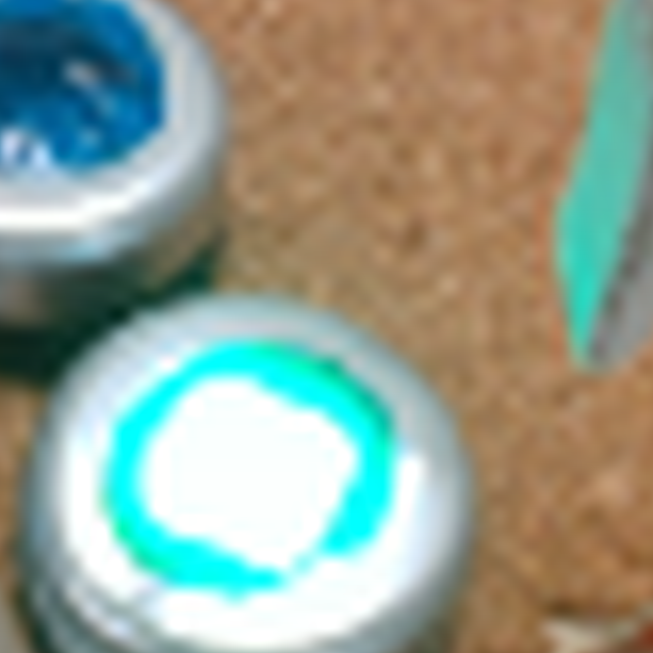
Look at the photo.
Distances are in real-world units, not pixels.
How far is the spot at (481, 138) located from the spot at (138, 253)? Reply in plain English.
=> Just about 4 inches.
The spot at (138, 253) and the spot at (448, 73): which of them is farther from the lens? Reply in plain English.
=> The spot at (448, 73), by depth.
Work out how far the spot at (220, 399) is from the camera's viewpoint. Reply in plain English.
=> Around 10 inches.
From this vantage point, how far off is the spot at (595, 628)? Reply in plain English.
=> The depth is 11 inches.
Where along the depth axis is the spot at (481, 138), counting from the camera? Reply in plain English.
=> Its depth is about 13 inches.
